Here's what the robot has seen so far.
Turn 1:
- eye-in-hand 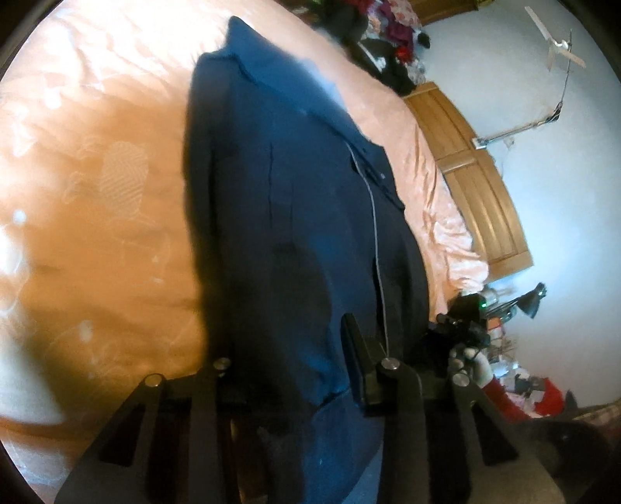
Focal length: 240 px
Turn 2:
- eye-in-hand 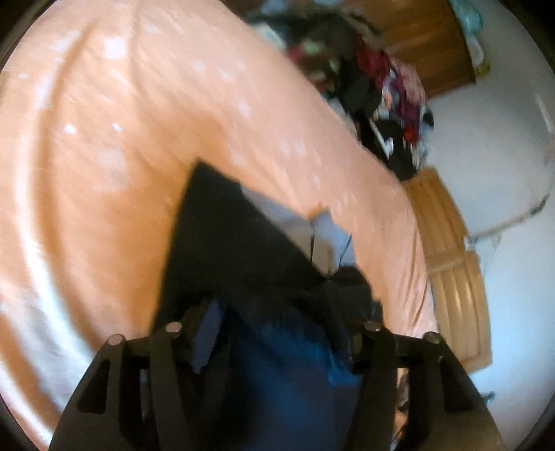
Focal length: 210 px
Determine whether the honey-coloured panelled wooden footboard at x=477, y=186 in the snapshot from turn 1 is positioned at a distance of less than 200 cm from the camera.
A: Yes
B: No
A
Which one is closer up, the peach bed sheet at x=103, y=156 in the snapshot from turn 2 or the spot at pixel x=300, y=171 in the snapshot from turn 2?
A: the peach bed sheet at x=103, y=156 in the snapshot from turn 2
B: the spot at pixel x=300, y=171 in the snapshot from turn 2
A
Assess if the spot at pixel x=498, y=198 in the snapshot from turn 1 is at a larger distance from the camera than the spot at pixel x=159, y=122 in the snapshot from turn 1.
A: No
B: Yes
B
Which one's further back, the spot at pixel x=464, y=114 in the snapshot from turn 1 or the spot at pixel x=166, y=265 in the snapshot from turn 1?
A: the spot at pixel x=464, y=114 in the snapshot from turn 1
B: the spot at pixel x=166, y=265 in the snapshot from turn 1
A
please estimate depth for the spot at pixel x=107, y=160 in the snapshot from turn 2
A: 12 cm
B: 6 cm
A
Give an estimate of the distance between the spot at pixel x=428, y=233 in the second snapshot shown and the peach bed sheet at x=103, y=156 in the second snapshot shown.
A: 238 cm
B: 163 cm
B
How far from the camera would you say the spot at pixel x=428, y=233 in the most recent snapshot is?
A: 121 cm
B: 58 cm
A
